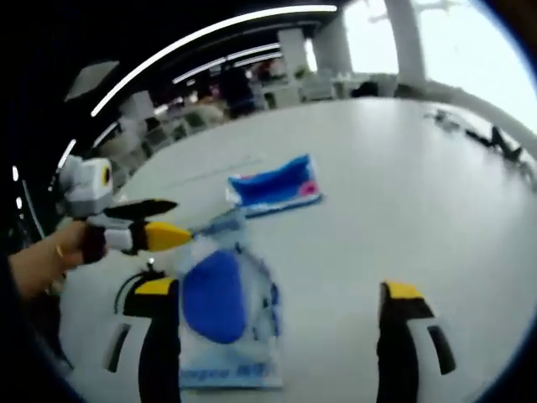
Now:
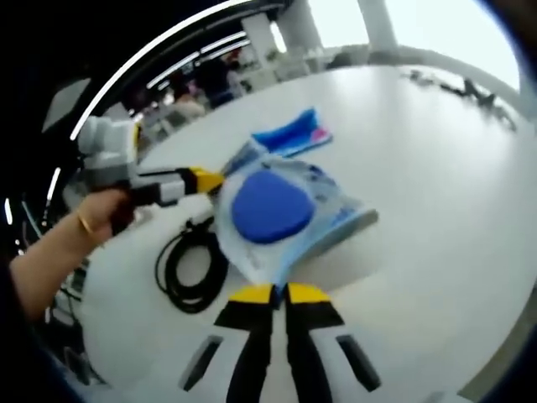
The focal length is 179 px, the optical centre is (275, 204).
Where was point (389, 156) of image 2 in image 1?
[386, 238]
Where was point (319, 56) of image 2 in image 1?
[346, 81]
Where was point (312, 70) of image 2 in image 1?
[338, 95]
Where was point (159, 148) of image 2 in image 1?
[165, 151]
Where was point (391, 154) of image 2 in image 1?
[390, 234]
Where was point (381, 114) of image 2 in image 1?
[394, 167]
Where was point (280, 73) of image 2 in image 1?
[306, 92]
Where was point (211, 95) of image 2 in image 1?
[232, 103]
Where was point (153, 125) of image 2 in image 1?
[173, 121]
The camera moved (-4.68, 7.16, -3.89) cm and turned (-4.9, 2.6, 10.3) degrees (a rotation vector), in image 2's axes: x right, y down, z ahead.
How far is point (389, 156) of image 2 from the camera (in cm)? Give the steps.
Match in image 1: (386, 238)
Lens distortion: too large to triangulate
Estimated depth ≈ 21.6 cm
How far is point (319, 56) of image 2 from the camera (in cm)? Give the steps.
Match in image 1: (346, 81)
Lens distortion: too large to triangulate
Estimated depth ≈ 211.5 cm
